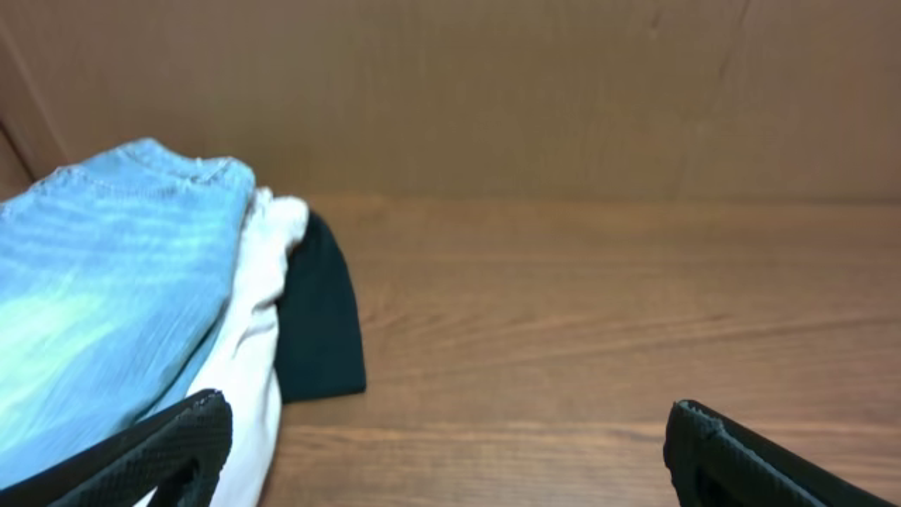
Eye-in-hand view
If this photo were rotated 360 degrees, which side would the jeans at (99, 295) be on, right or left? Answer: Left
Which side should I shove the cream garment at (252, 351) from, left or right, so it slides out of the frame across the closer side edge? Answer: Right
